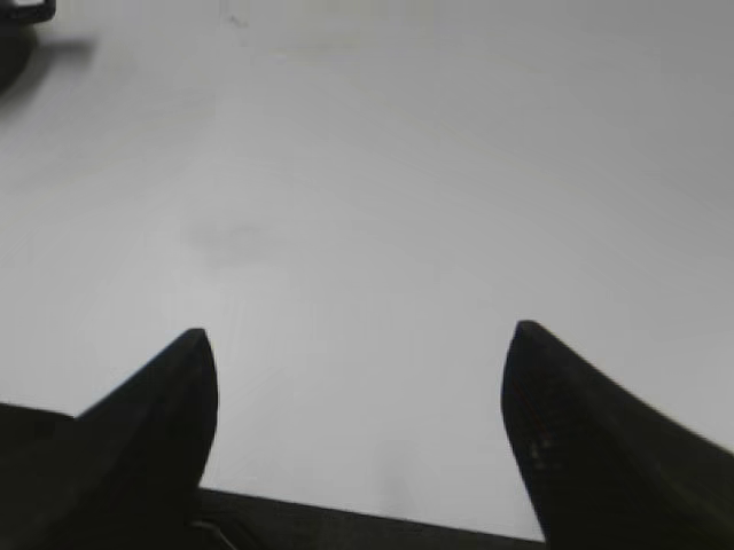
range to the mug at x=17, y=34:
352 millimeters
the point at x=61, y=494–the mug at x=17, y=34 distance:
378 millimeters
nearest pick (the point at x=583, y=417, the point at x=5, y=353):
The point at x=583, y=417
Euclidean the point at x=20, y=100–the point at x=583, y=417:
385 millimeters
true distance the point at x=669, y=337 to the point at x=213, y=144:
290 millimeters
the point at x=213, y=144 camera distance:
349 millimeters
